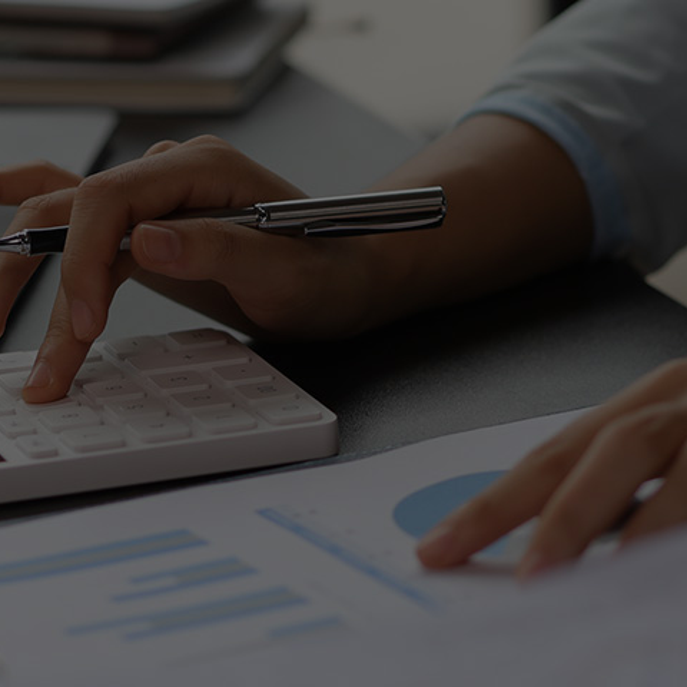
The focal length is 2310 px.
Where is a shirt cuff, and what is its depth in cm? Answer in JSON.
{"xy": [581, 158], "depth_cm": 80.5}
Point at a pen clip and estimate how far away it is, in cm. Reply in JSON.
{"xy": [374, 223], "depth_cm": 70.6}
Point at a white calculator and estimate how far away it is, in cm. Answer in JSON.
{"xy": [39, 440], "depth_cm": 62.8}
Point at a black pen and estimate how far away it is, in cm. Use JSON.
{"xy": [282, 221], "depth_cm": 70.6}
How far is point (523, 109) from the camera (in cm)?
81.3
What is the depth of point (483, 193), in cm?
78.0
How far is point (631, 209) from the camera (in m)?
0.809
